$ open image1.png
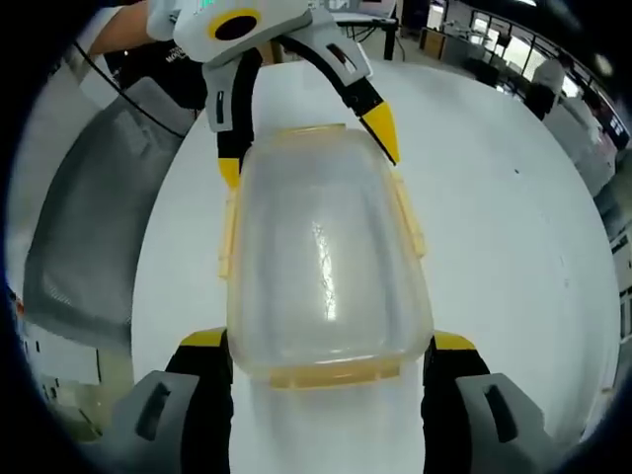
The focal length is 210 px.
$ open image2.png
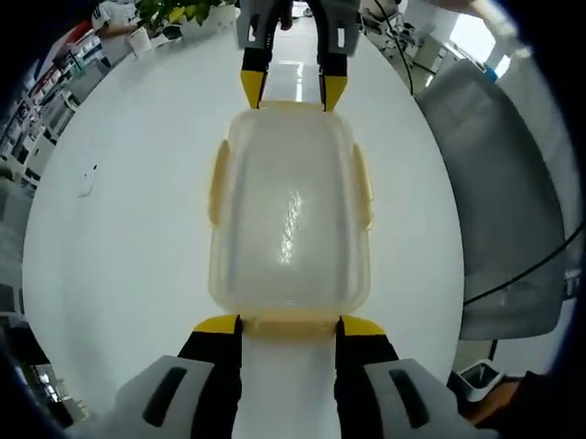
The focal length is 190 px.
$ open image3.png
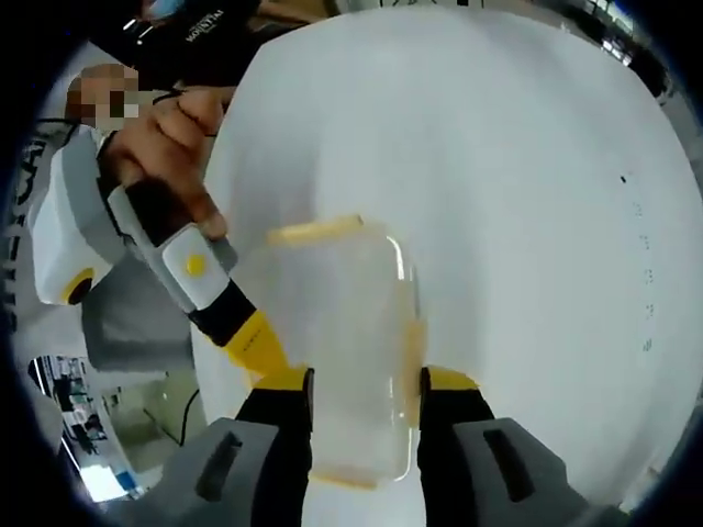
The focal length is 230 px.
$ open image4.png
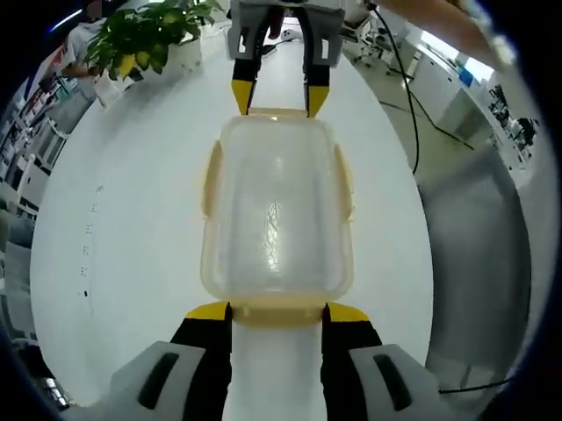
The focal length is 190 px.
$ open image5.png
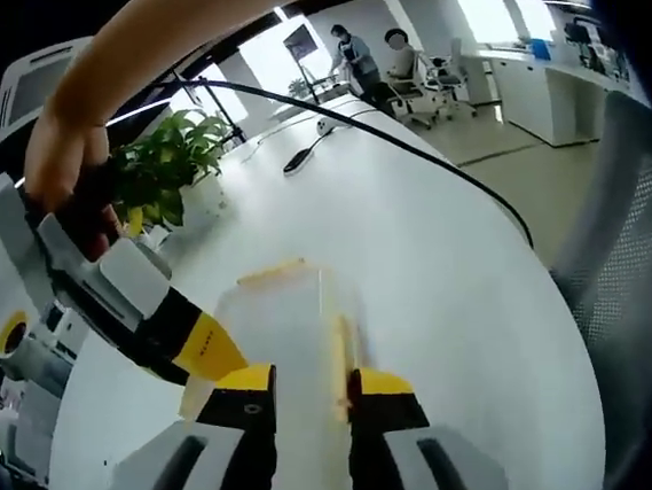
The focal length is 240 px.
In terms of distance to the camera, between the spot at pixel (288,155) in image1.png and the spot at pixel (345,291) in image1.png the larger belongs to the spot at pixel (288,155) in image1.png.
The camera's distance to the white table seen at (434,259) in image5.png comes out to 21.9 cm.
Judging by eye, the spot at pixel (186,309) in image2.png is 15.6 cm from the camera.
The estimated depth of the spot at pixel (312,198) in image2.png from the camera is 14.1 cm.
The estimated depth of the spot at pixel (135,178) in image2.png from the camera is 19.4 cm.
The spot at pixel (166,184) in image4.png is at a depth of 24.4 cm.
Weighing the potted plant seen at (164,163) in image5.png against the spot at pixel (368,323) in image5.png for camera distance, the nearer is the spot at pixel (368,323) in image5.png.
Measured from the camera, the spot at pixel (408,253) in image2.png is 17.8 cm away.
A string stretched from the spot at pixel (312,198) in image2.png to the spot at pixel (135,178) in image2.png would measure 23.6 cm.
